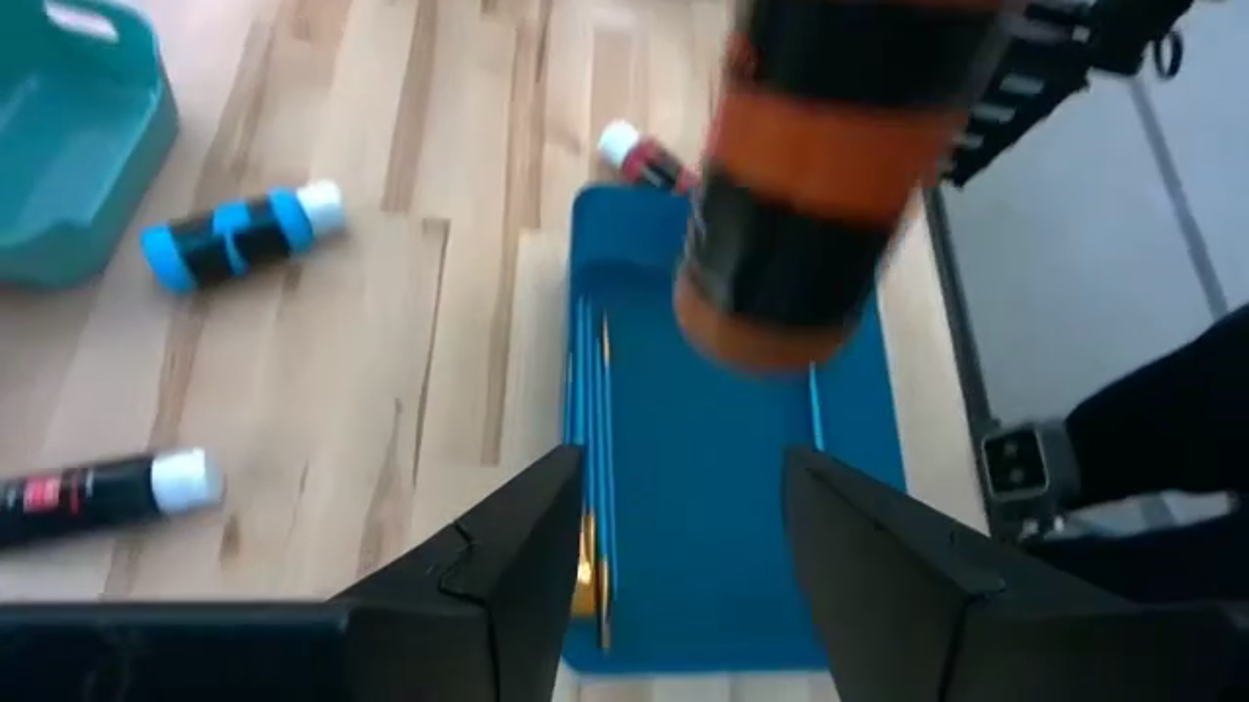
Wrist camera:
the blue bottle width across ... 3.8 cm.
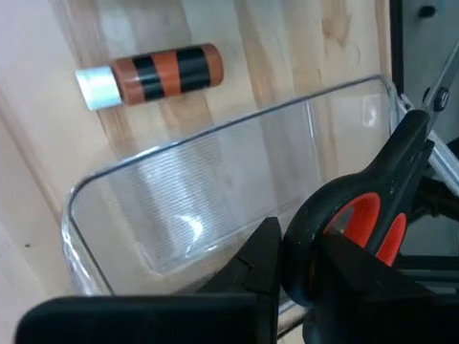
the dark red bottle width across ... 3.0 cm.
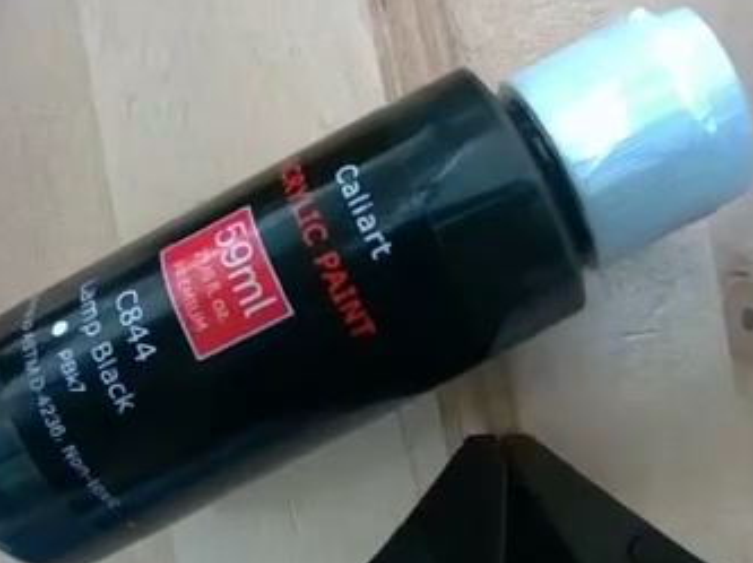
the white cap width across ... 2.0 cm.
